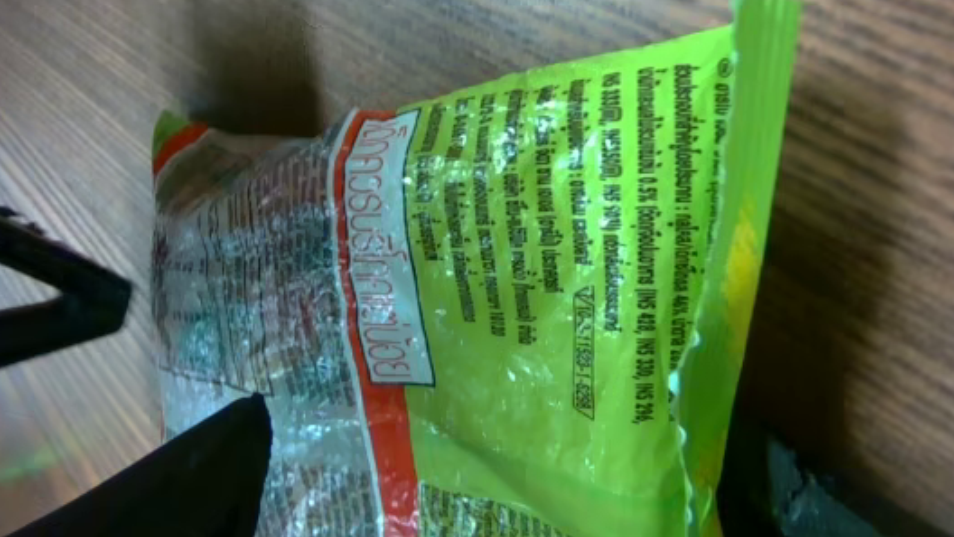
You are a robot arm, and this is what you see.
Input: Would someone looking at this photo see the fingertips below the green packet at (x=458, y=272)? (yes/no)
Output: Yes.
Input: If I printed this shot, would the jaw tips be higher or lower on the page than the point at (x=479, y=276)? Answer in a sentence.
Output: In the shot, the jaw tips appear lower than the point at (x=479, y=276).
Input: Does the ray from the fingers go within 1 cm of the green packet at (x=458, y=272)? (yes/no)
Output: No.
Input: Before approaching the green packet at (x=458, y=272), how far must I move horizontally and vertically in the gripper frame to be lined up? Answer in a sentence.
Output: To center the green packet at (x=458, y=272) on the tool axis, the gripper moves 5 mm to the left and 25 mm up.
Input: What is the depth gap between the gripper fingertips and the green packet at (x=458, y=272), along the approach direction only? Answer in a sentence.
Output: Along the gripper's pointing direction, the green packet at (x=458, y=272) lies ahead of the fingertips by 7 mm.
